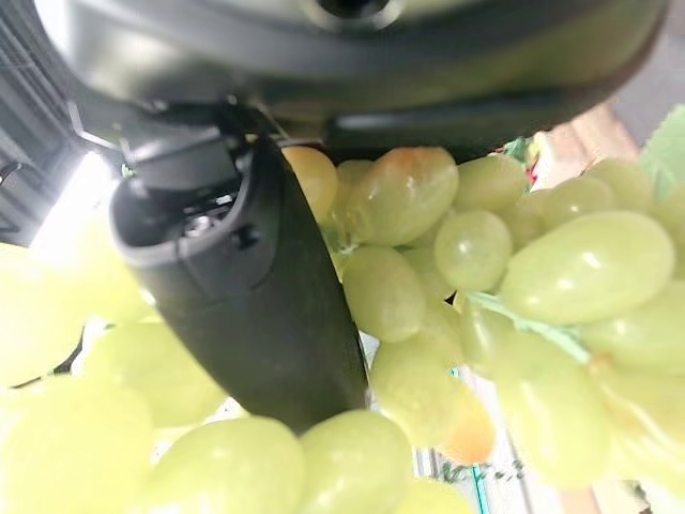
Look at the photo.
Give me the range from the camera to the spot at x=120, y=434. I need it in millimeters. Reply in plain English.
The camera is 60 mm from the spot at x=120, y=434.
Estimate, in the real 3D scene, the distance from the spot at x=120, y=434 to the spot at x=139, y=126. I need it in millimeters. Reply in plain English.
I get 55 mm.
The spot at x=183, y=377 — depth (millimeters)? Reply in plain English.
I'd say 70 mm.
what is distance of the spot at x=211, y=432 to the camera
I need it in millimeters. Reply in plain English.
It's about 64 mm away.
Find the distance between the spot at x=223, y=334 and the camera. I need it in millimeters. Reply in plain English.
About 63 mm from the camera.
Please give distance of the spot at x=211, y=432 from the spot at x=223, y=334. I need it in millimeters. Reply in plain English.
20 mm
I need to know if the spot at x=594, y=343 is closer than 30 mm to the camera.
No
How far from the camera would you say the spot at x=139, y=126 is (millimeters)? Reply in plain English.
Approximately 53 mm.
